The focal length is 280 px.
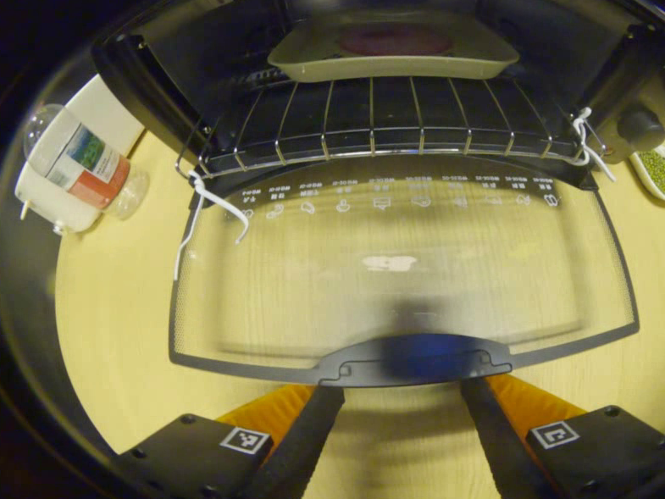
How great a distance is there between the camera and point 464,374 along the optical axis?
0.099m

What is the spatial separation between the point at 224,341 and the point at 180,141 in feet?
0.494

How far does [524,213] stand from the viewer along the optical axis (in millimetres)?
147

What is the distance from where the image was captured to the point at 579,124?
0.096 metres

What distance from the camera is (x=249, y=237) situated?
7.24 inches

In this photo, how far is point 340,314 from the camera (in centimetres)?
15.3

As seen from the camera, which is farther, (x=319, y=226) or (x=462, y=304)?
(x=319, y=226)

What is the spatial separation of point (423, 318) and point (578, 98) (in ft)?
0.632

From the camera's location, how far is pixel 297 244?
17.4cm

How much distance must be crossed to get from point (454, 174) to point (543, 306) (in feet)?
0.390

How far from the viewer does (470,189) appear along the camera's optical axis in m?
0.162

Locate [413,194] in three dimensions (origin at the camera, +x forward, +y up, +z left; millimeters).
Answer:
(169, 42, -52)

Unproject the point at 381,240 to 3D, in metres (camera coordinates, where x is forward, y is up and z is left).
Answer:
(0.163, 0.006, -0.030)

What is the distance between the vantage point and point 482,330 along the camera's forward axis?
131 mm

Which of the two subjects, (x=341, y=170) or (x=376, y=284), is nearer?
(x=376, y=284)

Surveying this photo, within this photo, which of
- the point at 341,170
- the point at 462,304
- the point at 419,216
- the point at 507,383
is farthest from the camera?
the point at 341,170

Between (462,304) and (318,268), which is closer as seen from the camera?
(462,304)

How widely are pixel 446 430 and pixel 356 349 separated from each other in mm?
92

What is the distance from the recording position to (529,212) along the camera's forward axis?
147 mm

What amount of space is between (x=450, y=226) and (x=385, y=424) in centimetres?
14.8

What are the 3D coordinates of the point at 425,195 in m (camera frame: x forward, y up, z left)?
(0.167, 0.041, -0.060)

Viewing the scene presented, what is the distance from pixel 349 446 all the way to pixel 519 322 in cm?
14.2

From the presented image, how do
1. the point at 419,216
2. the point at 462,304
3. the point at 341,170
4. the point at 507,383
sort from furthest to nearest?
the point at 341,170, the point at 419,216, the point at 462,304, the point at 507,383
